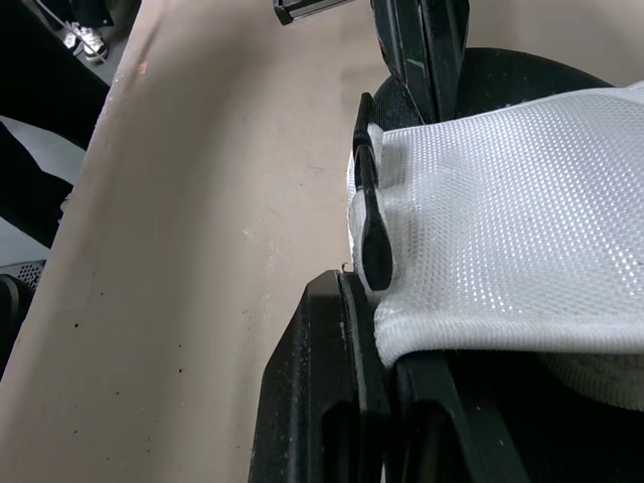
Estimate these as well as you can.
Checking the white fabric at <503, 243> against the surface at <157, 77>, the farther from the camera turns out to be the surface at <157, 77>.
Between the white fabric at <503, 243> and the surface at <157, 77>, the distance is 234 millimetres.
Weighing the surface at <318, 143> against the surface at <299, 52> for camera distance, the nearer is the surface at <318, 143>.
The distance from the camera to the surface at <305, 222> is 158 millimetres.
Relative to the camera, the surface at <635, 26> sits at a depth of 163 millimetres.
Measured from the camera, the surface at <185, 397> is 127 millimetres away.
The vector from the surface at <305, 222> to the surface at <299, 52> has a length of 114 millimetres.
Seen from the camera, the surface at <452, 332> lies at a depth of 61 millimetres.
